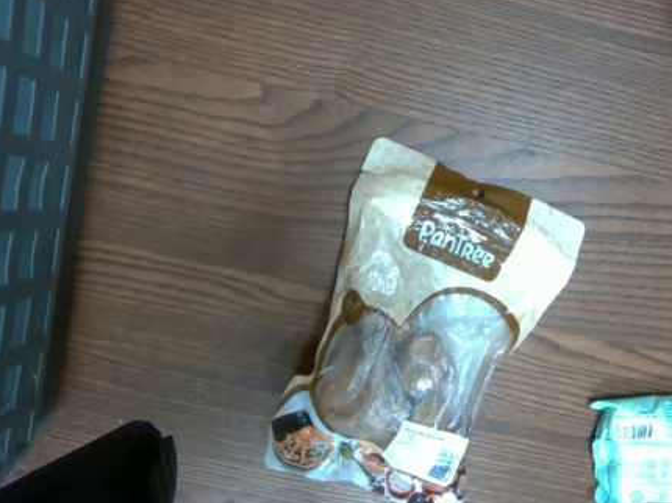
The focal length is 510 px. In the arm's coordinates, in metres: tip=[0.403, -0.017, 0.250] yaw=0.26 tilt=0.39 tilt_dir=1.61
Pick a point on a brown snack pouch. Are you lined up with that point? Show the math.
Brown snack pouch: pixel (460, 249)
Going straight down, the gripper lands at: (377, 297)
Error right in the picture ~ 0.054 m
Error up in the picture ~ 0.030 m
Picture right, in the arm's axes = (cos(yaw), sin(yaw)) = (cos(0.26), sin(0.26)) = (0.966, 0.257)
Picture up, in the arm's axes = (-sin(yaw), cos(yaw)) = (-0.257, 0.966)
Move = error right * picture right + error up * picture up = 0.054 * (0.966, 0.257) + 0.030 * (-0.257, 0.966) = (0.044, 0.043) m
New position = tip + move = (0.403, -0.017) + (0.044, 0.043) = (0.447, 0.026) m
Distance to move = sqrt(0.044**2 + 0.043**2) = 0.062 m
Lined up (within 0.02 m)? 0.062 >= 0.02, so no
